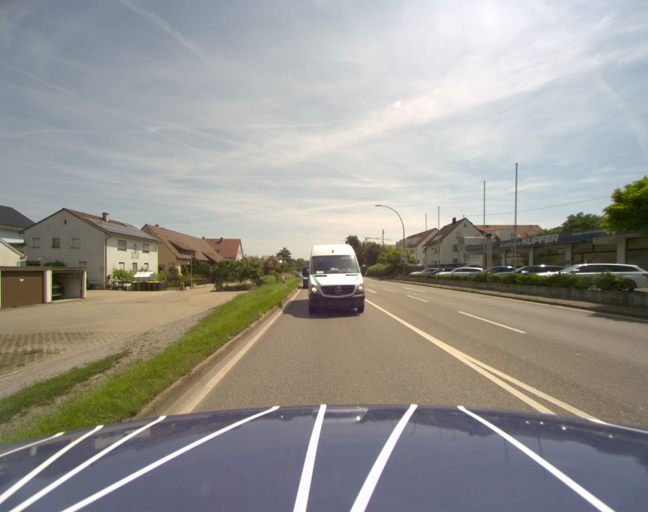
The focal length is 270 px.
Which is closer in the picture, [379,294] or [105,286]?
[379,294]

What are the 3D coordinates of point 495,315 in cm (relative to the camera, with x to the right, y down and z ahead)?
(570, 200, 878)

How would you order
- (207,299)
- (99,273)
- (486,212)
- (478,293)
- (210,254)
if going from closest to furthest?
(478,293)
(486,212)
(207,299)
(99,273)
(210,254)

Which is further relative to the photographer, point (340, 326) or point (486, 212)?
point (486, 212)

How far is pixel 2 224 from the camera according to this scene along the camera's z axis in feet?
104

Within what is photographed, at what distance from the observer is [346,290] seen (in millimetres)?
8747

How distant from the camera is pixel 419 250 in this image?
249ft

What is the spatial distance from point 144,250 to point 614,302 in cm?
4623

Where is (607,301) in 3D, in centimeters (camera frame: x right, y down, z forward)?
(998, 164, 933)

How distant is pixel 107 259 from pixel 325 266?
108 feet

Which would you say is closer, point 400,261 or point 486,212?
point 486,212

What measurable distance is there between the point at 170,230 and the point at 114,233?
75.6ft

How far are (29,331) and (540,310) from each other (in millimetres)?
18723

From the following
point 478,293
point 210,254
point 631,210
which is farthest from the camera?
point 210,254

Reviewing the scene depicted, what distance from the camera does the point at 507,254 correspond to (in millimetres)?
31911

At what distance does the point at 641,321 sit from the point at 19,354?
54.5 ft

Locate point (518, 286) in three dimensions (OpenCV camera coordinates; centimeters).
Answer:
(1042, 166, 1419)

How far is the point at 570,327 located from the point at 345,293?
6.06 m

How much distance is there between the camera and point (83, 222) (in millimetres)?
30978

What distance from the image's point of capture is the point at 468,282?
19133 mm

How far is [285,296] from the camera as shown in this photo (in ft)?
47.3

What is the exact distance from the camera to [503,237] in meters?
74.4

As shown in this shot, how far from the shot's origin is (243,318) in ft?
26.3
